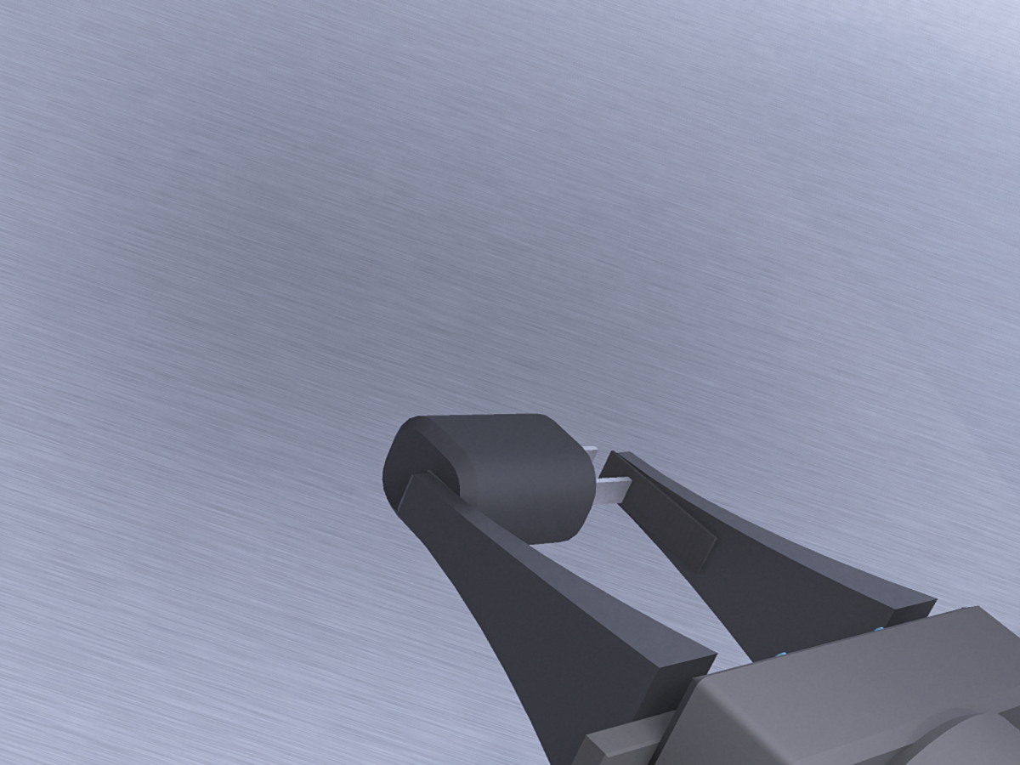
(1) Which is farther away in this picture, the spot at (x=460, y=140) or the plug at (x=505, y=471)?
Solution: spot at (x=460, y=140)
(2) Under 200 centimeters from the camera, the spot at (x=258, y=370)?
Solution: Yes.
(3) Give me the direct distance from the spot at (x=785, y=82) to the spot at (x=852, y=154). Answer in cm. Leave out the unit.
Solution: 11.5
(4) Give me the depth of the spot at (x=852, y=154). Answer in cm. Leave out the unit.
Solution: 151.2
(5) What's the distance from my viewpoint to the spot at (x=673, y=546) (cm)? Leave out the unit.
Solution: 41.7
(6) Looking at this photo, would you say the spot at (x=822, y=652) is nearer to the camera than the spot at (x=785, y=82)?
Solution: Yes.
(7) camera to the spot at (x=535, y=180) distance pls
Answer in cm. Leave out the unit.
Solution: 131.5
